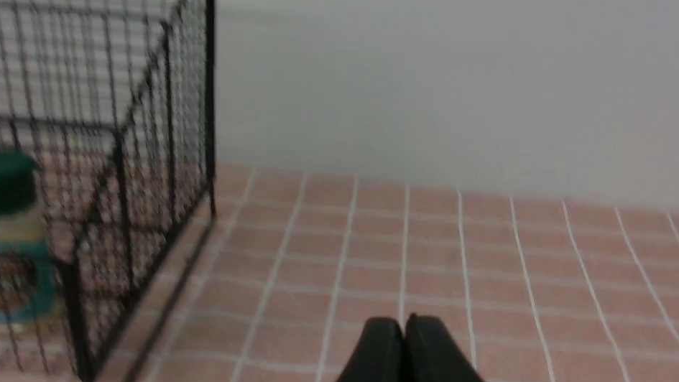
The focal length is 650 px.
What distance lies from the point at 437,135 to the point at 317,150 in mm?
117

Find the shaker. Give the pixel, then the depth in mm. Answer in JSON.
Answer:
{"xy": [0, 235], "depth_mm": 328}

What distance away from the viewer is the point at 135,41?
590mm

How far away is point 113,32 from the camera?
590mm

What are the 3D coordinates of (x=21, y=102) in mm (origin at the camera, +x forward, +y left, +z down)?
(636, 297, -83)

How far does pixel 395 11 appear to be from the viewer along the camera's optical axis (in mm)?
549

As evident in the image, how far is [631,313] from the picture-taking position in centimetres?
46.6

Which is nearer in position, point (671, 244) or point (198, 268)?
point (198, 268)

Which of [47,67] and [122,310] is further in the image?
[47,67]

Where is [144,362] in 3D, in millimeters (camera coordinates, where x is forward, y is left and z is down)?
(402, 117, 103)

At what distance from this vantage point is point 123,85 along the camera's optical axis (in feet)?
2.008

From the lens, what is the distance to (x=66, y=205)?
558mm

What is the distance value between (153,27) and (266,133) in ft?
0.440

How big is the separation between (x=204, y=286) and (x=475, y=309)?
195 mm

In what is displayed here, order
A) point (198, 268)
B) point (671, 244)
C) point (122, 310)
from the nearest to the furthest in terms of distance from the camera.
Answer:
point (122, 310) < point (198, 268) < point (671, 244)

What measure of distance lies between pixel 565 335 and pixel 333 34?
311mm

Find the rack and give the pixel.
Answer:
(125, 141)

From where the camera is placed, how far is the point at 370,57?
573mm

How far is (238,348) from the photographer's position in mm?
416
